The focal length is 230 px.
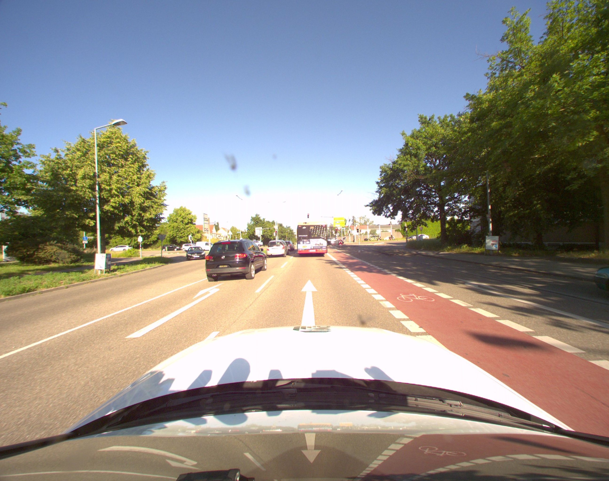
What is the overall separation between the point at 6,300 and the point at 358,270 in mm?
13129

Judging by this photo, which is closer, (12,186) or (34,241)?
(12,186)

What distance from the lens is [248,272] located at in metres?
8.96

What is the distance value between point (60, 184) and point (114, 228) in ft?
11.0

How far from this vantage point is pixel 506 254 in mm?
13723

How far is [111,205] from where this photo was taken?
43.8 ft

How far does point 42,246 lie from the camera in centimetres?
1758

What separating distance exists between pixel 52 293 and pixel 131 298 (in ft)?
16.5

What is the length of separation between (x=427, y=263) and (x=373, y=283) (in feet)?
23.5

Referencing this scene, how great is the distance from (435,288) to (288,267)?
7.94 meters

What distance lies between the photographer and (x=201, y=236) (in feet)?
244

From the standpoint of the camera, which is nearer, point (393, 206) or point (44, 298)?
point (44, 298)

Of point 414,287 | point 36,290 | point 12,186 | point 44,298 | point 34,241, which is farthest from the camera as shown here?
point 34,241

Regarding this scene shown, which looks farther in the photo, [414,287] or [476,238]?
[476,238]

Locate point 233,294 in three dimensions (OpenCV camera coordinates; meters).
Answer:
(-2.24, 1.62, 6.77)

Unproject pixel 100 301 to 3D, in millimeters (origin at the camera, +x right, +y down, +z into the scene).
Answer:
(-6397, 1887, 6989)

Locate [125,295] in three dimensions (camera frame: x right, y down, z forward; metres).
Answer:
(-6.10, 1.86, 7.59)

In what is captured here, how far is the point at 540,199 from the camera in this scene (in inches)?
547

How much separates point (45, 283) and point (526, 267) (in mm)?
20641

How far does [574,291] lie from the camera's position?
605 cm

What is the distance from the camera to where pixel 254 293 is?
674cm

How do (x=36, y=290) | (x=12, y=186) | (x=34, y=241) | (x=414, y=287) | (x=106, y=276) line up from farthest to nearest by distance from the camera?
(x=34, y=241), (x=12, y=186), (x=106, y=276), (x=36, y=290), (x=414, y=287)

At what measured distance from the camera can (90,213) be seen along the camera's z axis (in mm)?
13011
